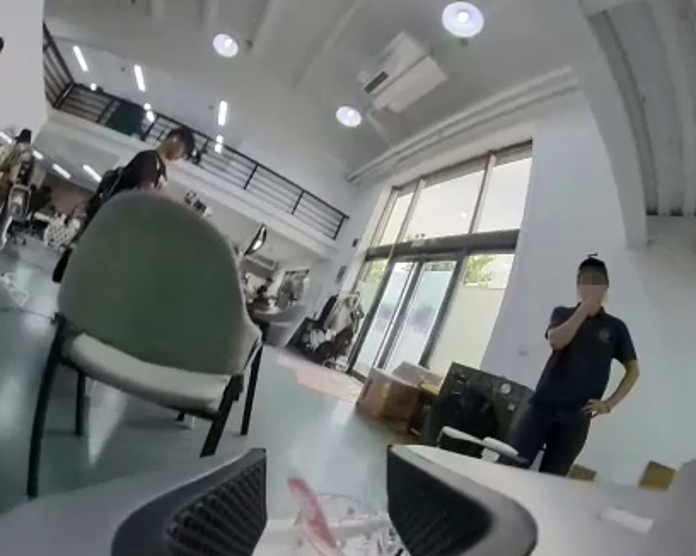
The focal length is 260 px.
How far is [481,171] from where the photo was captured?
3.89 metres

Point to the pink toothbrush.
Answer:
(306, 505)

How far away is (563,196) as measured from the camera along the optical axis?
2.33m

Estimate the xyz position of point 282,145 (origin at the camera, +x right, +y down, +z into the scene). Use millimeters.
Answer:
(-1339, -2816, 5184)

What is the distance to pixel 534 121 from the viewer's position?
299.7cm

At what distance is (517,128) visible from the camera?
3.22 meters

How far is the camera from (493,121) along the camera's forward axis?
3515 millimetres

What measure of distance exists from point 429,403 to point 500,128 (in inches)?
156.74

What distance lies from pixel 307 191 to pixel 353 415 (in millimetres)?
4734

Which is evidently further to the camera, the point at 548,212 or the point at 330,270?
the point at 330,270

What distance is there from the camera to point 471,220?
11.701ft

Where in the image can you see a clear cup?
[338,550]

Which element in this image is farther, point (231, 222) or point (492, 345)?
point (231, 222)

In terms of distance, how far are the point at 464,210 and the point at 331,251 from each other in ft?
10.10

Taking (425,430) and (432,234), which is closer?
(425,430)

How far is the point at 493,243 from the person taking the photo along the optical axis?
3083 millimetres

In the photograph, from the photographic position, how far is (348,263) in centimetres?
539.9

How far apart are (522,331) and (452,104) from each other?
388.1cm

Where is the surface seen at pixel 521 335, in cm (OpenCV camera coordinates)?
(165.2, 48.9, 215.5)
